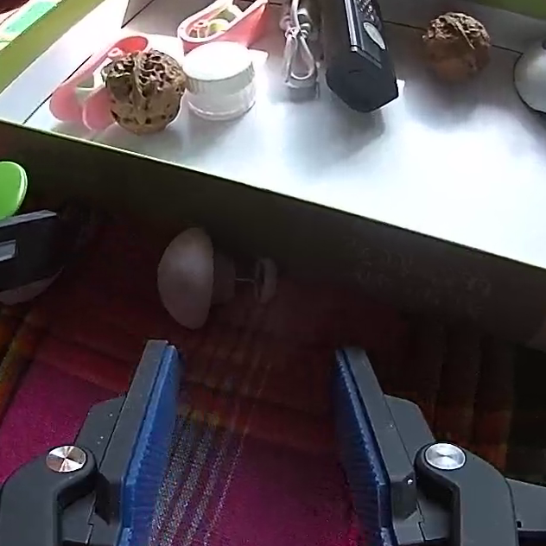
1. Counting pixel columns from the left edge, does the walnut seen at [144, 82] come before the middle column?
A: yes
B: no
A
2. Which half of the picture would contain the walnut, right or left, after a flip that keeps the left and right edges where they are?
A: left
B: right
A
